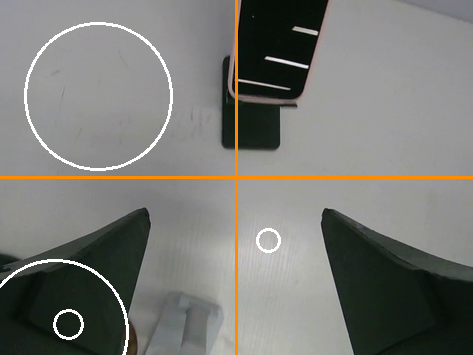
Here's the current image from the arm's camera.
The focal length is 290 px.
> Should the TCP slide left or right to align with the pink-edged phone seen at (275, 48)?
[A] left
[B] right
B
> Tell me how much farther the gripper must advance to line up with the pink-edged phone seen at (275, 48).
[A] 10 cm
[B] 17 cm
B
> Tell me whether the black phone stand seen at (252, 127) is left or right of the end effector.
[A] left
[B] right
B
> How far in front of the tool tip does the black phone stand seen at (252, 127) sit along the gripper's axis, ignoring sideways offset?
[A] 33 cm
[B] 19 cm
B
